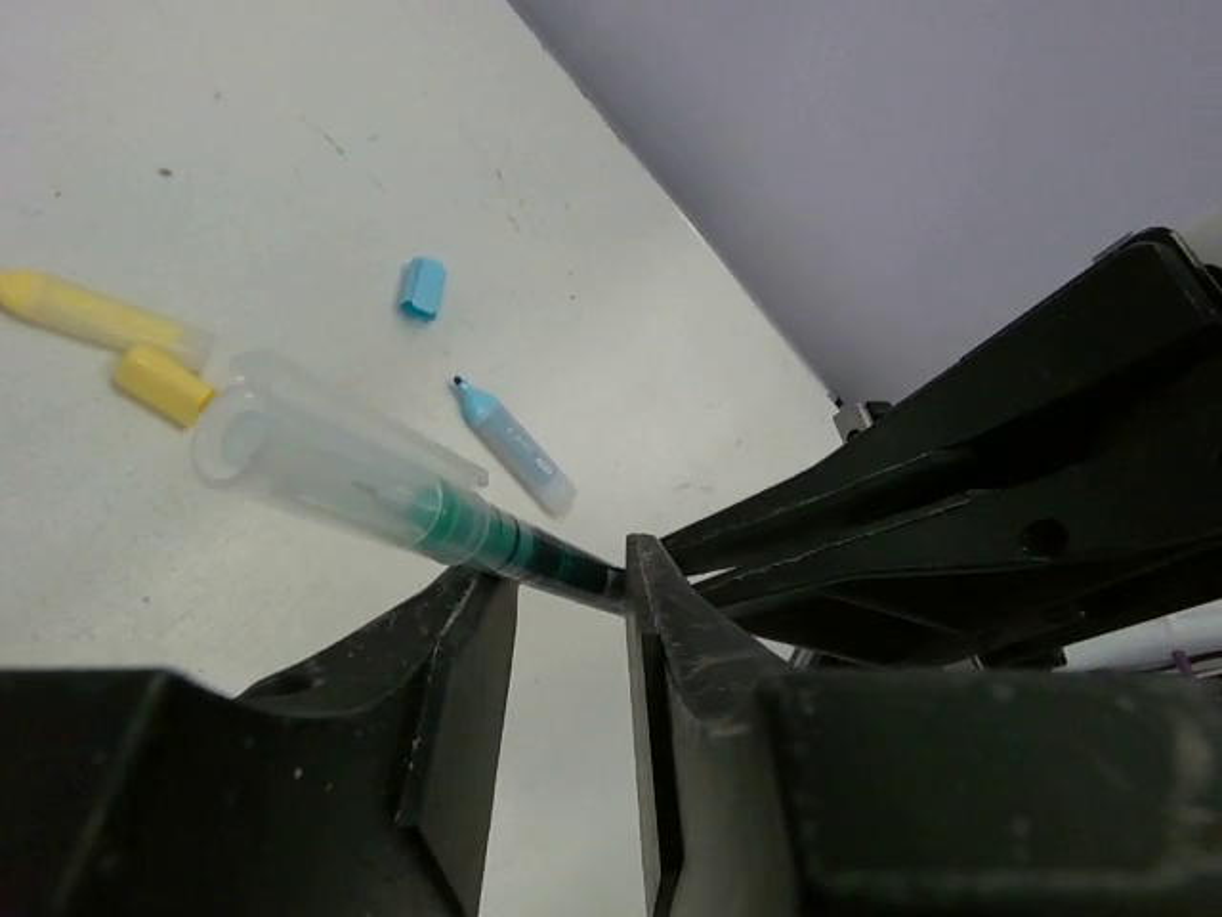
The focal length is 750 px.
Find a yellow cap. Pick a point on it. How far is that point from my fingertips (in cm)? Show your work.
Where the fingertips would meet: at (569, 550), depth: about 14.9 cm
Yellow cap: at (149, 377), depth: about 34.6 cm
Ahead = object depth - fingertip depth = 34.6 - 14.9 = 19.7 cm
Right of the fingertips: about -20.2 cm
Down from the fingertips: about -5.8 cm
Distance = sqrt(ahead^2 + right^2 + down^2) = sqrt(19.7^2 + (-20.2)^2 + (-5.8)^2) = 28.8 cm
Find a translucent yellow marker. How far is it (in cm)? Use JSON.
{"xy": [52, 304], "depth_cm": 33.9}
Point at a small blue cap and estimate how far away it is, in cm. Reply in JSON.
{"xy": [422, 287], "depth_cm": 46.0}
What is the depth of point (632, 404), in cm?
54.8
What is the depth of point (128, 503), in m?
0.335
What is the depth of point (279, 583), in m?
0.359
